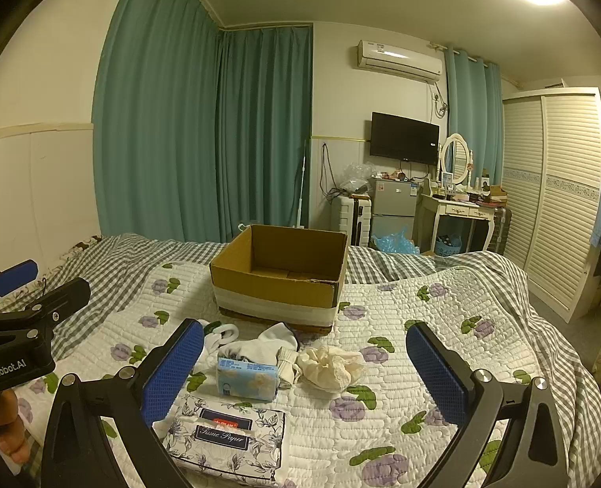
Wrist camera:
[INFO] the spot at pixel (347, 64) camera range: 179.3 cm
[INFO] the spot at pixel (405, 255) depth from viewpoint: 67.8 cm
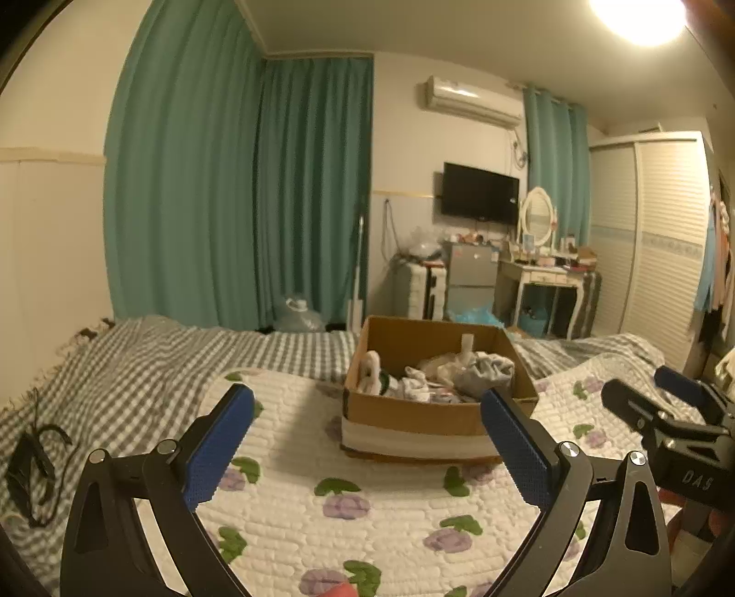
[INFO] the spot at pixel (276, 352) camera range: 48.3 cm
[INFO] the spot at pixel (405, 424) depth from viewpoint: 25.1 cm
